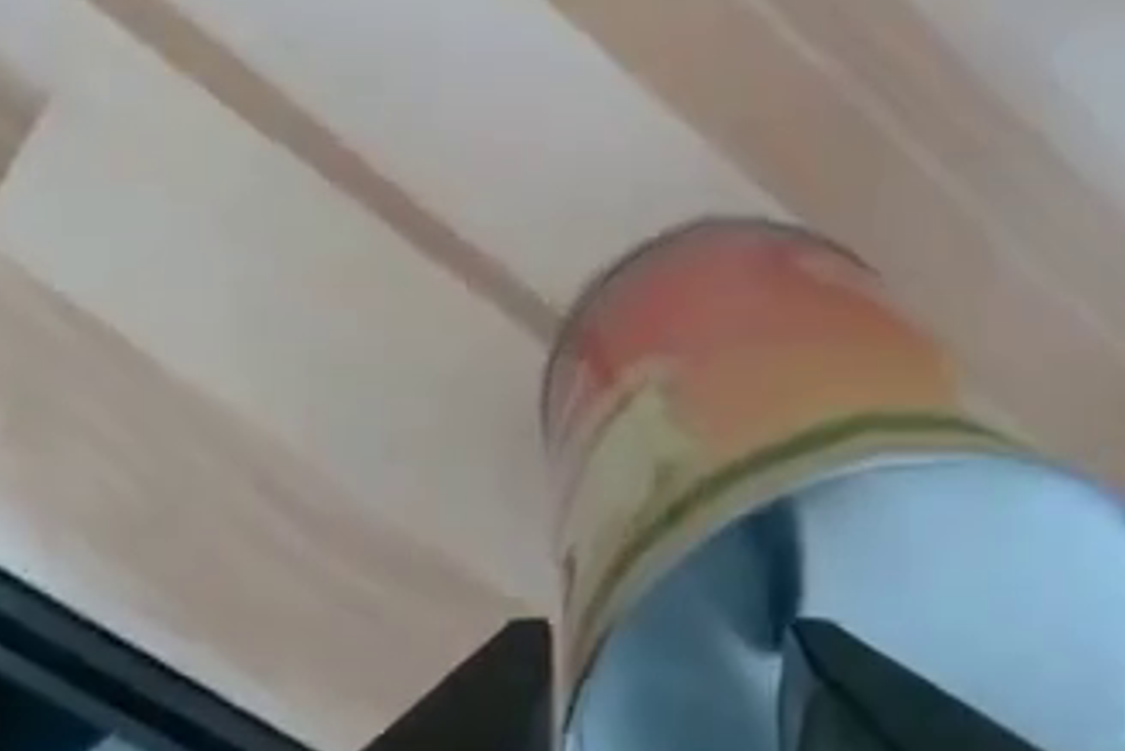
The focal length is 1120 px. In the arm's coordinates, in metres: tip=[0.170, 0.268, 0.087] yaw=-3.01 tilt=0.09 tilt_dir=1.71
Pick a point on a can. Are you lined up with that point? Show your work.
Can: pixel (780, 474)
Going straight down, the gripper lands at: (659, 647)
Error right in the image ≈ 0.011 m
Error up in the image ≈ 0.019 m
Image right, in the arm's axes = (cos(yaw), sin(yaw)) = (cos(-3.01), sin(-3.01)) = (-0.991, -0.131)
Image up, in the arm's axes = (-sin(yaw), cos(yaw)) = (0.131, -0.991)
Move = error right * image right + error up * image up = 0.011 * (-0.991, -0.131) + 0.019 * (0.131, -0.991) = (-0.008, -0.020) m
Target = tip + move = (0.170, 0.268) + (-0.008, -0.020) = (0.162, 0.248) m
Distance to move = sqrt((-0.008)^2 + (-0.020)^2) = 0.022 m
Lined up (within 0.02 m)? 0.022 >= 0.02, so no
